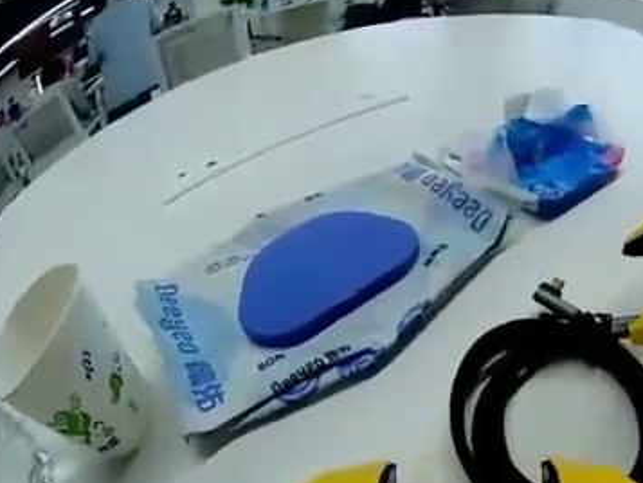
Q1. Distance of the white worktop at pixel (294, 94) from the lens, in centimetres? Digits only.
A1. 52

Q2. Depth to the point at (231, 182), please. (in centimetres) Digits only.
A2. 35

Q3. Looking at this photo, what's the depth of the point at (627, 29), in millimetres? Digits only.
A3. 1062

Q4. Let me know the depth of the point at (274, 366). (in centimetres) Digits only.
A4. 17

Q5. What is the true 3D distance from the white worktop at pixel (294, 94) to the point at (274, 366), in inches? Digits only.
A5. 17

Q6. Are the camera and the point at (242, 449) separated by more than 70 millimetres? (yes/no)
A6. yes

